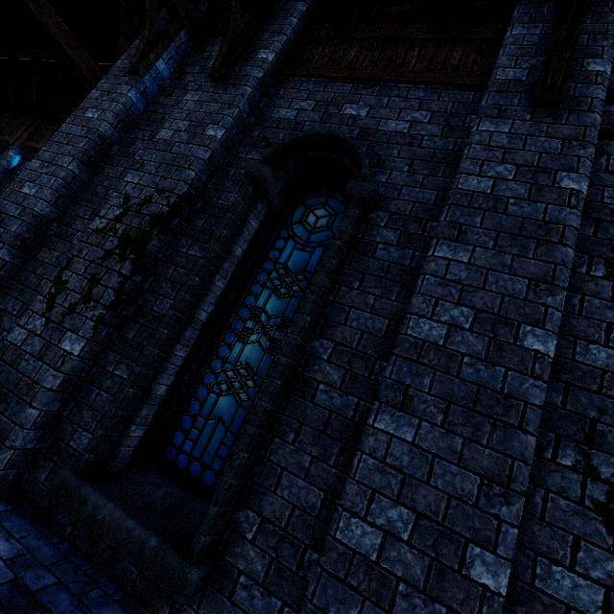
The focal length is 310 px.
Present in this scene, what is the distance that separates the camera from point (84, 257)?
11.5 feet

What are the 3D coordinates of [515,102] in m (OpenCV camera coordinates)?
(2.07, -2.04, 3.05)

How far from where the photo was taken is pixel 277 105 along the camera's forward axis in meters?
4.27

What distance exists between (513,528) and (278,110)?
4.95 metres

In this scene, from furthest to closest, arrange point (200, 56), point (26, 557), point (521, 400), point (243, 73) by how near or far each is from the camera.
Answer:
1. point (200, 56)
2. point (243, 73)
3. point (26, 557)
4. point (521, 400)

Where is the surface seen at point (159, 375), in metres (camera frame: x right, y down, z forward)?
(-1.44, 0.67, 3.00)

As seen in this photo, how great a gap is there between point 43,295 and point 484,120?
5030 mm

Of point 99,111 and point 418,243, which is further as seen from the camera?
point 99,111

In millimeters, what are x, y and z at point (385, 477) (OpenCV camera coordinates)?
(530, 1155, 2082)

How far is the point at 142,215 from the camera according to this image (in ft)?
11.8

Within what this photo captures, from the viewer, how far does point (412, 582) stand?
185 centimetres

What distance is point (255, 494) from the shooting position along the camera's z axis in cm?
247

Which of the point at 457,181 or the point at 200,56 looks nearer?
the point at 457,181

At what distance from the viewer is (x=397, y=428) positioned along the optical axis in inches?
85.7

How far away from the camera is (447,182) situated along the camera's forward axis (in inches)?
126

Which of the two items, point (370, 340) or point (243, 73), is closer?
point (370, 340)

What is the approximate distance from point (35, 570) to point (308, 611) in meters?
2.03

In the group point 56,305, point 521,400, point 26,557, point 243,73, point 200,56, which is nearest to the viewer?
point 521,400

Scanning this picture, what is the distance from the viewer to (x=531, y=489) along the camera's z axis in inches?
83.5

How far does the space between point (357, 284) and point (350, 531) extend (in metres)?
1.96

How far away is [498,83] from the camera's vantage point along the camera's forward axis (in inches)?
126

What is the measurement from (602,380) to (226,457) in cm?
323

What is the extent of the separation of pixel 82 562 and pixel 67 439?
3.50ft
